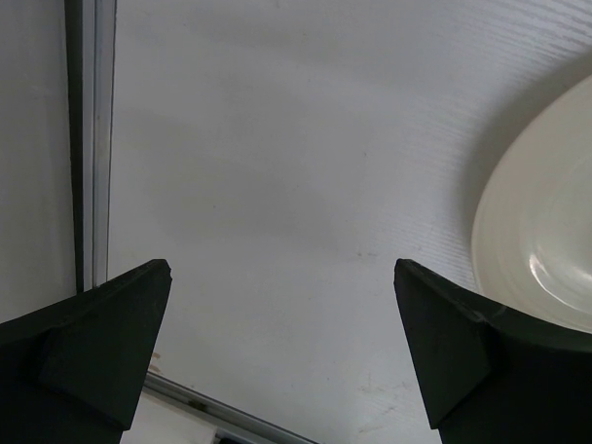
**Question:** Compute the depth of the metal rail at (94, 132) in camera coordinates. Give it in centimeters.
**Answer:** 30.4 centimeters

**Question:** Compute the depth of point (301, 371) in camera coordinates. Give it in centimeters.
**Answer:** 32.5 centimeters

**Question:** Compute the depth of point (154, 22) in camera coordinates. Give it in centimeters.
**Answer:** 23.7 centimeters

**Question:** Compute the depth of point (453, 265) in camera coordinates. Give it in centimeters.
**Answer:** 25.1 centimeters

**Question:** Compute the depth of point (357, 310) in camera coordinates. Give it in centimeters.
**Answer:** 28.5 centimeters

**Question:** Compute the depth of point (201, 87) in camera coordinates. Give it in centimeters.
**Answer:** 24.6 centimeters

